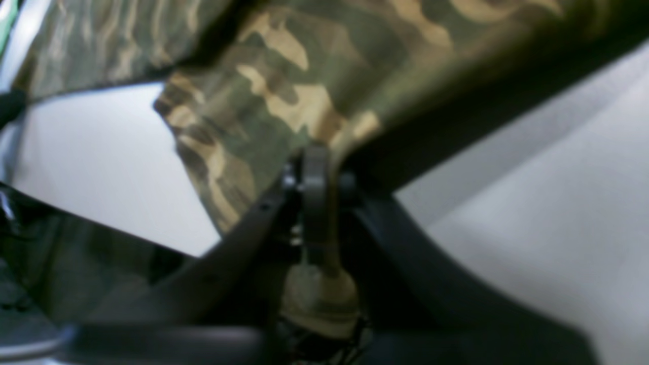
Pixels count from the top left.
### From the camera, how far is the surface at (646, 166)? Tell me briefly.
From where the picture was taken, the surface at (646, 166) is about 7.2 cm away.

